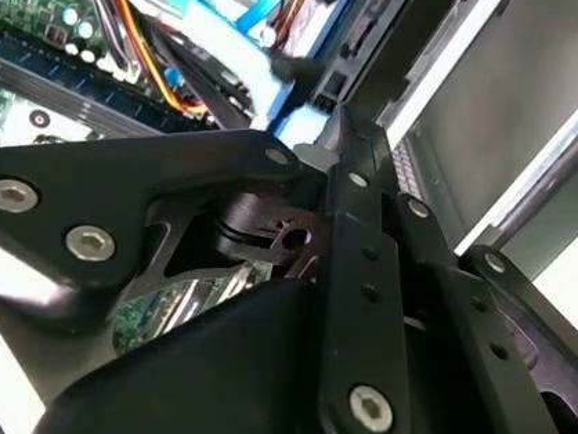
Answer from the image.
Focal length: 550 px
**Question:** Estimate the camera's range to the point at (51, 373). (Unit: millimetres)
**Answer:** approximately 68 mm

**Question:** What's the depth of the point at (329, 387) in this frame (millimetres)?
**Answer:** approximately 65 mm

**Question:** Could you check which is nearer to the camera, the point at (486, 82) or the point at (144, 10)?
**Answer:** the point at (486, 82)

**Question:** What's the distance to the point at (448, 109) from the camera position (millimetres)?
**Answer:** approximately 291 mm

